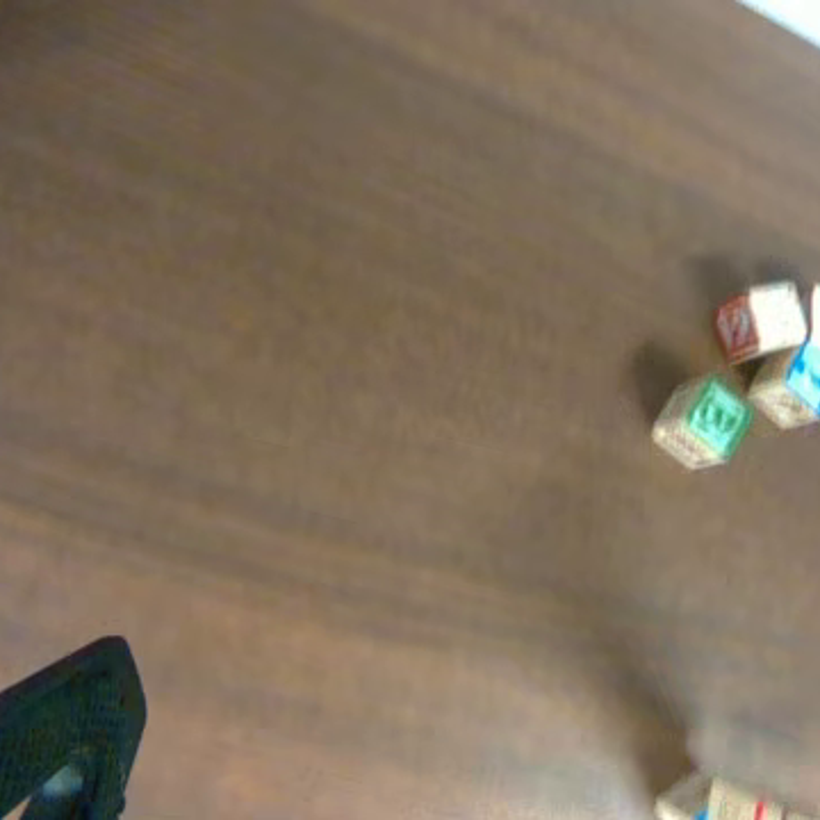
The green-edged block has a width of 0.030 m.
